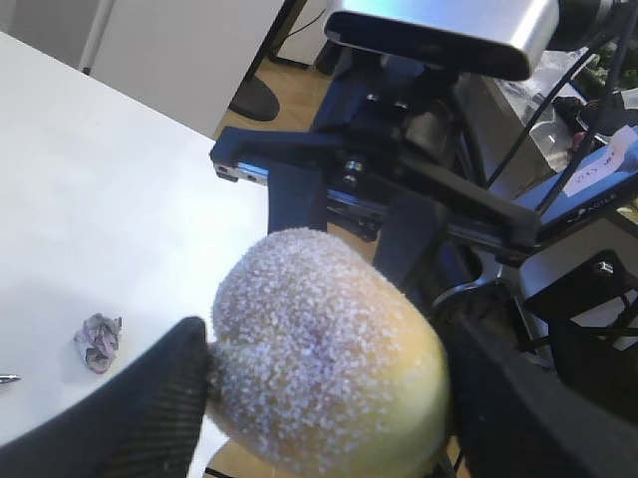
How far are point x=617, y=439 and point x=478, y=307 from each other? [centimeters] Return JSON.

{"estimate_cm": 36.8}

Need depth of point x=599, y=430 from the camera. [centimeters] Return JSON.

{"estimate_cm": 7.2}

In terms of depth, which comes first from the camera: point x=448, y=256 or point x=617, y=439? Return JSON.

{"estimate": "point x=617, y=439"}

Along the viewing direction, how far away is point x=434, y=390? [centimeters] Return JSON.

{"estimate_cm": 10.1}

Need depth of point x=387, y=262 from the camera. [centimeters] Return JSON.

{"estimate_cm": 18.5}

